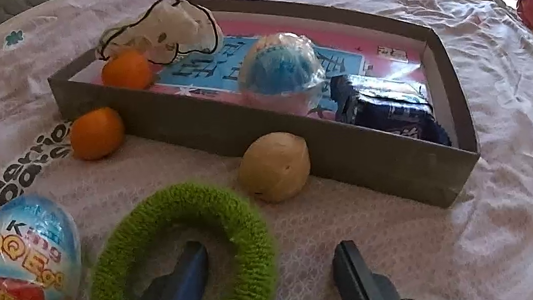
Operator: Would the dark blue snack packet at (400, 108) be cut away before the middle if you cropped the photo bit by bit from its left side?
Robot: No.
Operator: If I exchange the positions of the dark blue snack packet at (400, 108) and the yellowish fruit at (274, 169), which way does the dark blue snack packet at (400, 108) travel in this photo, right or left?
Robot: Left.
Operator: If the photo is cropped starting at the lower edge, would the dark blue snack packet at (400, 108) be removed before the yellowish fruit at (274, 169)?
Robot: No.
